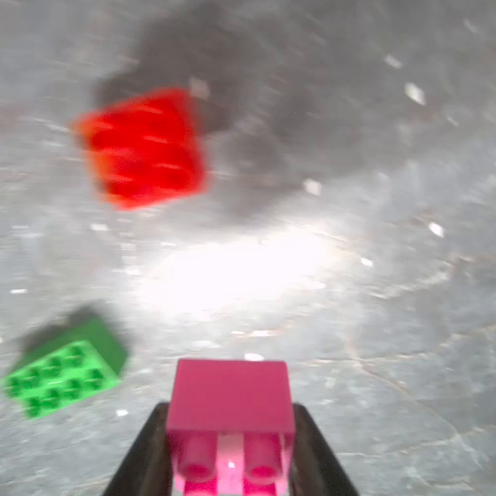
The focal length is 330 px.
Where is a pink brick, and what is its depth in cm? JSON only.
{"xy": [231, 416], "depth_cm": 8.3}
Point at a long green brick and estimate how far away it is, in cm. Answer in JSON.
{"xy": [73, 367], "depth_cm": 17.2}
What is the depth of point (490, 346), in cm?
16.9
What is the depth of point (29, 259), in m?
0.17
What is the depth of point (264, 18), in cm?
12.3
